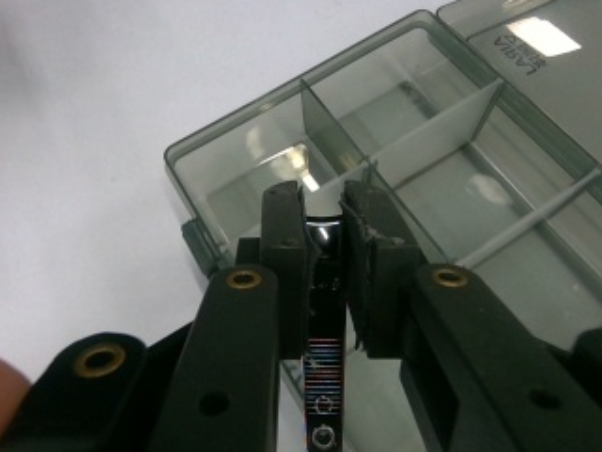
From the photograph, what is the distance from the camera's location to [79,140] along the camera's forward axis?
21.6cm

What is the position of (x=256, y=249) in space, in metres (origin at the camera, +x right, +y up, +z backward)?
(-0.010, -0.005, -0.090)

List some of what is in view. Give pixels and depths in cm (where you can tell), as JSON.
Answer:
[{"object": "smoky transparent plastic compartment box", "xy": [458, 161]}, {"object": "small silver metal clip", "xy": [322, 283], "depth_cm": 9.6}]

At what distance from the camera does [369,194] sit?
3.83 inches

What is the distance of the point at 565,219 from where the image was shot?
0.587 feet

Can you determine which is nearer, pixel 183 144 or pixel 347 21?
pixel 183 144

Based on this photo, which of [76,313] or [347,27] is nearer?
[76,313]

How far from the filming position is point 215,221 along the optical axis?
0.626 ft

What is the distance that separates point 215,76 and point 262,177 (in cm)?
7.3

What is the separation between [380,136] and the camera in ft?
0.662

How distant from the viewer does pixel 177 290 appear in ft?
0.593

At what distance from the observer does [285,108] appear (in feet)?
0.567

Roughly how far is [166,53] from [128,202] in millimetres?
96

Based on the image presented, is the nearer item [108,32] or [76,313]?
[76,313]

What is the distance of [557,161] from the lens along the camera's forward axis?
16.1 centimetres

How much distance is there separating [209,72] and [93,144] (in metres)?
0.074

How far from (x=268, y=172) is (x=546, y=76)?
148 millimetres

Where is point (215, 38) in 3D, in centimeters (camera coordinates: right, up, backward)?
(-5.0, 11.0, -23.7)
